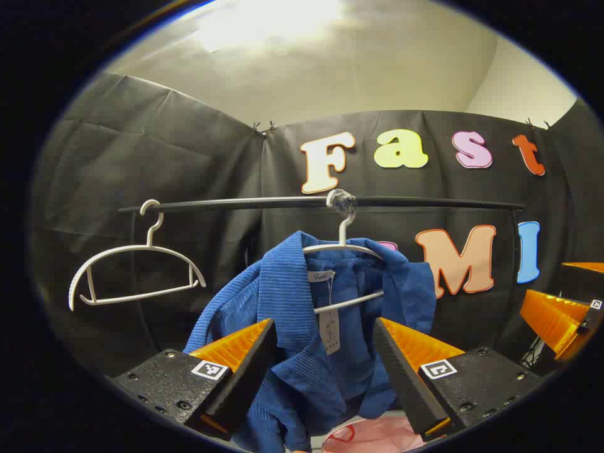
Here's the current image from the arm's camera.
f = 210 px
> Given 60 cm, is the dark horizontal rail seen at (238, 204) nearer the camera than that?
yes
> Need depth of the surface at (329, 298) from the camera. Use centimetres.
I'd say 26.8 cm.
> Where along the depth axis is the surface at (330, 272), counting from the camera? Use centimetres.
I'd estimate 26.9 cm.
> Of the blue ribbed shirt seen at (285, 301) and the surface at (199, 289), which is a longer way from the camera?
Looks like the surface at (199, 289).
